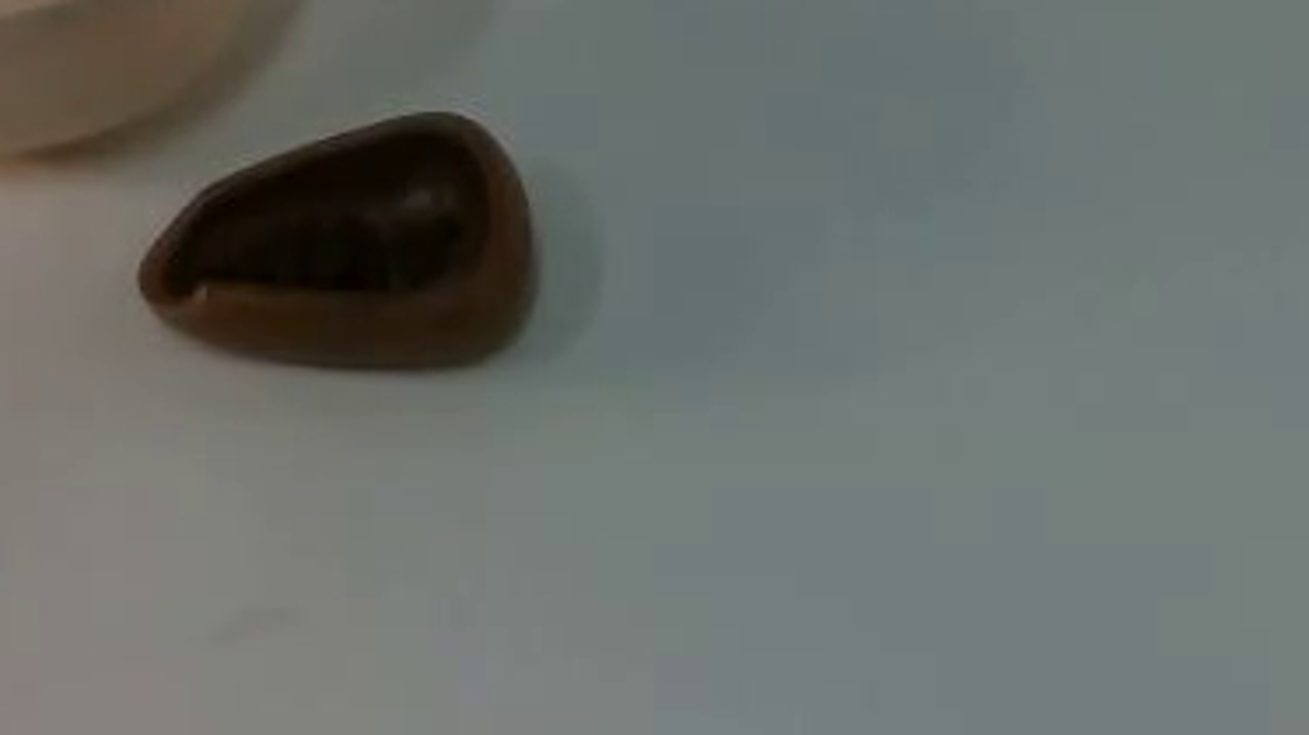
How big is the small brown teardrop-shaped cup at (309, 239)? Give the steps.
Actual size ~ 8.9 cm
Edge pixels: (159, 239), (530, 239)
Apparent size = 530 - 159 = 371 px
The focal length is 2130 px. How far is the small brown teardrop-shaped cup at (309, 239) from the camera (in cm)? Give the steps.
Depth = focal length * actual size / apparent size = 2130 * 8.9 / 371 = 51.1 cm
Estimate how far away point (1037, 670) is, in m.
0.469
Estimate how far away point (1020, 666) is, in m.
0.470
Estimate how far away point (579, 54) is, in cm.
61.2
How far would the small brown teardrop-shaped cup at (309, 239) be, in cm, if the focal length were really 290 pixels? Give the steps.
Depth = focal length * actual size / apparent size = 290 * 8.9 / 371 = 7.0 cm
